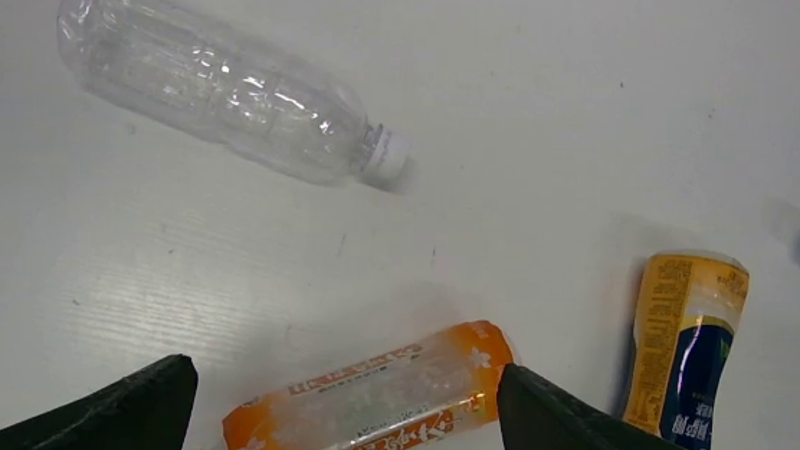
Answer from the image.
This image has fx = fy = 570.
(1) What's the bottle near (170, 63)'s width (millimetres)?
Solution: 74mm
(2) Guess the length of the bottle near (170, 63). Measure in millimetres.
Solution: 210mm
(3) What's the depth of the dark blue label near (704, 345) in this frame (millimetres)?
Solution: 358mm
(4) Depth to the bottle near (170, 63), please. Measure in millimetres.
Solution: 334mm
